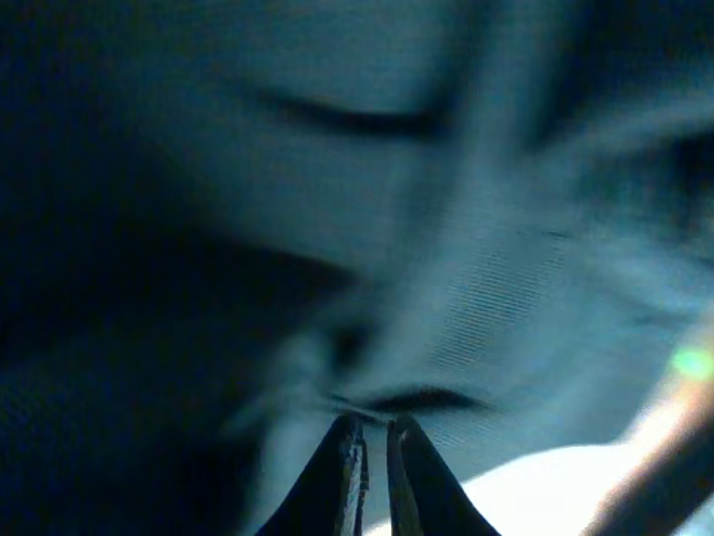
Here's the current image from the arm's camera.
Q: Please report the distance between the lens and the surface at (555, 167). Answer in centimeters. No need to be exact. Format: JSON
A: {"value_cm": 12}
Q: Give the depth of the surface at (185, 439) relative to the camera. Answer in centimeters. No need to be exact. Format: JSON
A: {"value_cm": 11}
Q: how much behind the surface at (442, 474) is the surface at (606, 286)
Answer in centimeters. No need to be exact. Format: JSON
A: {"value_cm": 8}
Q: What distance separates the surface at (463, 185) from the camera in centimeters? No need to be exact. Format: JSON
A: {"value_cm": 11}
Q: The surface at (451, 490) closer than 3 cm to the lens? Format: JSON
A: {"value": false}
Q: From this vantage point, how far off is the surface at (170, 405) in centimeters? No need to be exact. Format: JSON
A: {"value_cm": 11}
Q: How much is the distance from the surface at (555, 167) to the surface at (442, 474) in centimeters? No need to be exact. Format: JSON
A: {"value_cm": 9}
